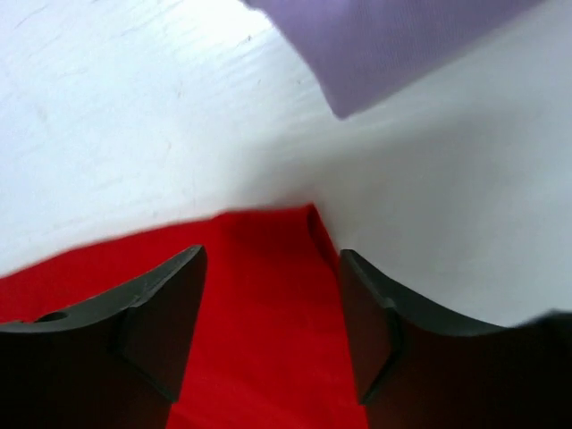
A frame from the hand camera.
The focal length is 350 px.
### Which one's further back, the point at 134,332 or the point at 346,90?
The point at 346,90.

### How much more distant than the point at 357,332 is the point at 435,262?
Approximately 3.8 cm.

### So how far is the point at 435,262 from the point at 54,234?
Approximately 21.4 cm.

